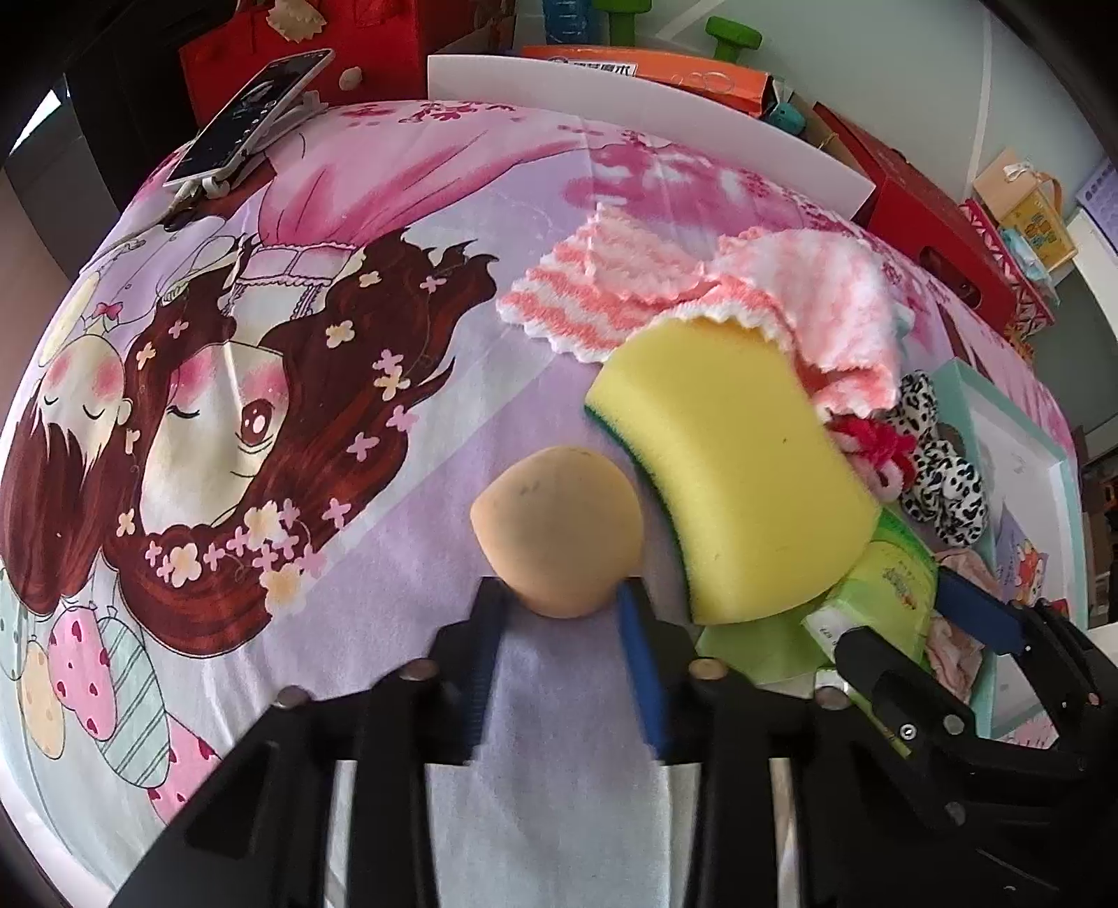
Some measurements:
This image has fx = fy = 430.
Q: Ignore everything else; how wide is the beige puff at (x=557, y=524) (inches)? No need to be exact. Reply in plain English.
A: The beige puff at (x=557, y=524) is approximately 2 in in width.
Q: The cartoon bedsheet at (x=262, y=418) from the beige puff at (x=557, y=524), distance (inches)? No need to be exact. Reply in plain English.
A: Between the cartoon bedsheet at (x=262, y=418) and the beige puff at (x=557, y=524), the distance is 4 in.
